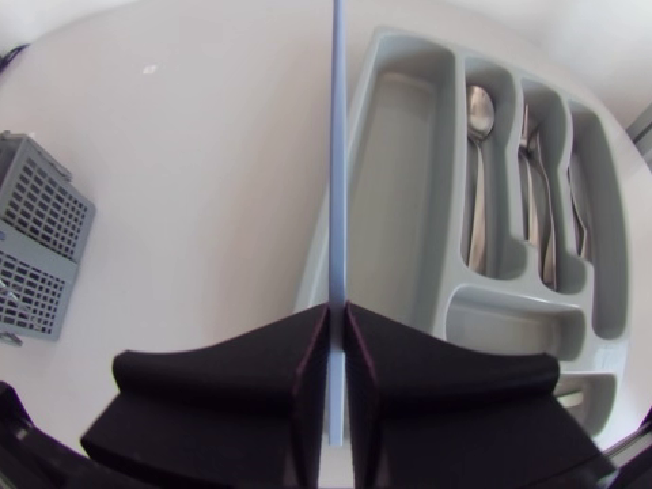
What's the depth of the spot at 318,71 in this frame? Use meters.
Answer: 0.304 m
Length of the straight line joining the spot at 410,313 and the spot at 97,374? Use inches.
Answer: 10.5 in
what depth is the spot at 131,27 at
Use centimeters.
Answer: 36.7 cm
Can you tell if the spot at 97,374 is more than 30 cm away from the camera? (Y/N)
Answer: N
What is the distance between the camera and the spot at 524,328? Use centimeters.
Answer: 20.1 cm
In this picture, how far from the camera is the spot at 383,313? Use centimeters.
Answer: 21.7 cm
